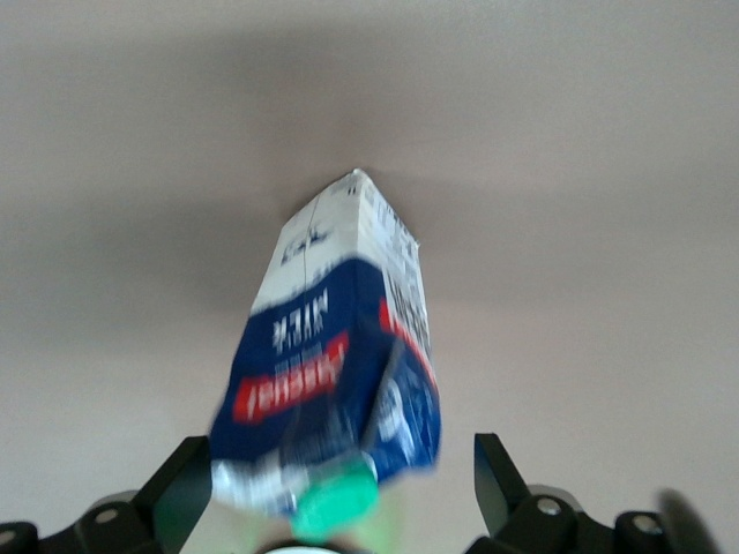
The distance from the fingertips to the green cap at <344, 496> is 0.02 m.
